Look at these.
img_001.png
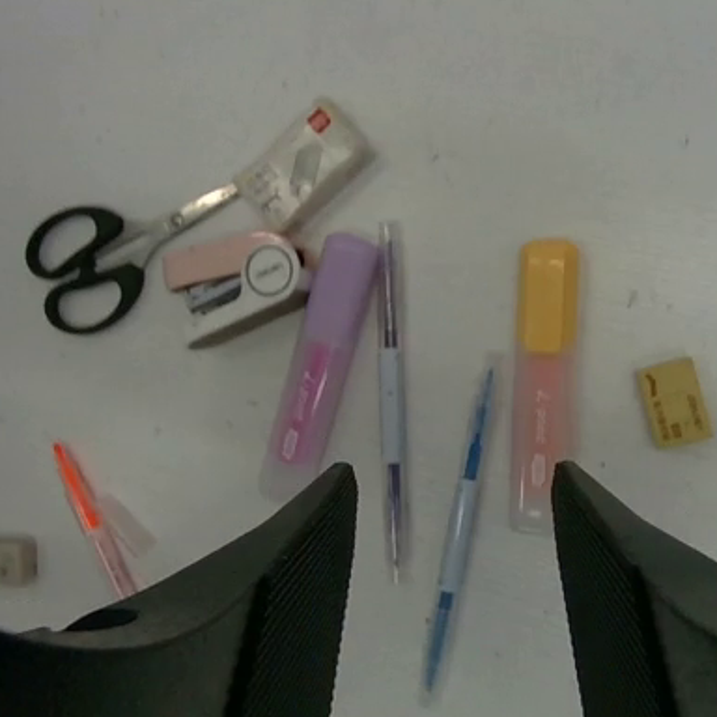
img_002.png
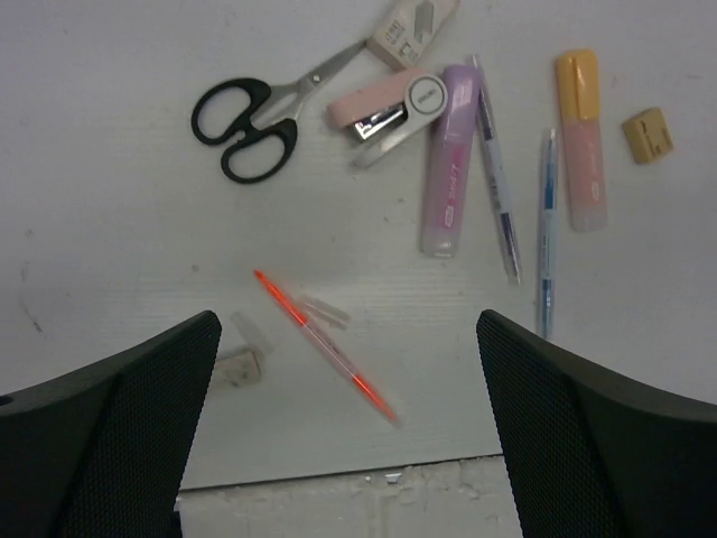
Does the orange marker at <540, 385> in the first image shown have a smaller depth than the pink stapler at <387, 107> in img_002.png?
No

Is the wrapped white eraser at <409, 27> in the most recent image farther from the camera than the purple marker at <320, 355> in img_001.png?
No

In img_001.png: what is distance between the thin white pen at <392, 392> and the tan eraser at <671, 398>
4.4 inches

